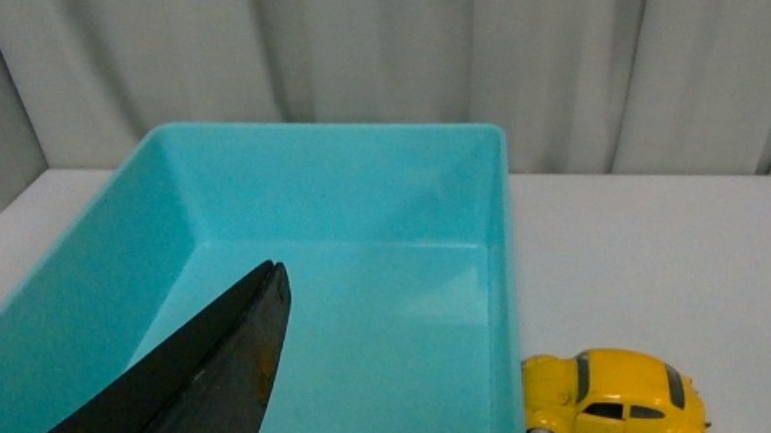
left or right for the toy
right
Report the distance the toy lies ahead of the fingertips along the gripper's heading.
approx. 0.143 metres
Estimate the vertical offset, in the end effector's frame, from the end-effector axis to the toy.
down: 0.220 metres
